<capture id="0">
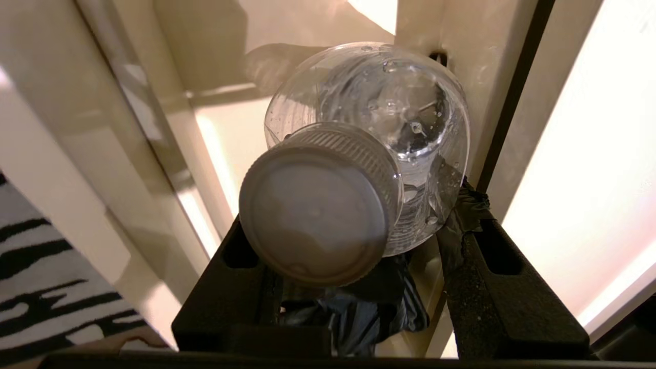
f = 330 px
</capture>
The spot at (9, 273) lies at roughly 23.9 in from the camera.
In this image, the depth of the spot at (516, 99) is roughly 5.6 in.
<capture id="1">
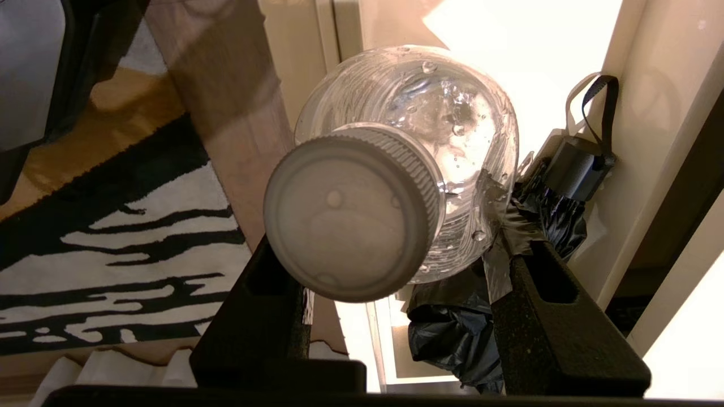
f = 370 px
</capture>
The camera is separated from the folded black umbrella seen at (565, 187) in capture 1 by 10.9 in.
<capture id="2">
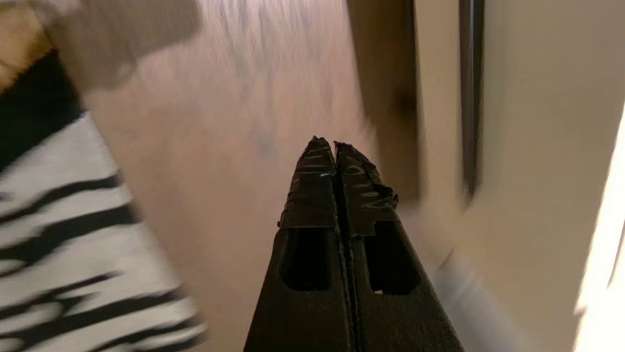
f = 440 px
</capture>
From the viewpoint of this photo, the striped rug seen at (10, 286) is 27.0 in away.
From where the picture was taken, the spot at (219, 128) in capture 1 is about 23.0 in away.
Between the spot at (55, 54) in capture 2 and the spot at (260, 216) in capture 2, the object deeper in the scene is the spot at (260, 216) in capture 2.
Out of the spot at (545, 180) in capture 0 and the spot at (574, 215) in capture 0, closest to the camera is the spot at (545, 180) in capture 0.
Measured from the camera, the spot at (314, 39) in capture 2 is 24.4 in away.
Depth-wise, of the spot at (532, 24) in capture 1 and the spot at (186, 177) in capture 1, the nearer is the spot at (532, 24) in capture 1.
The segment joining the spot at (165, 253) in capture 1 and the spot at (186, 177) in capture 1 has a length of 8.6 in.
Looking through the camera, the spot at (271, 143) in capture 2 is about 26.8 in away.
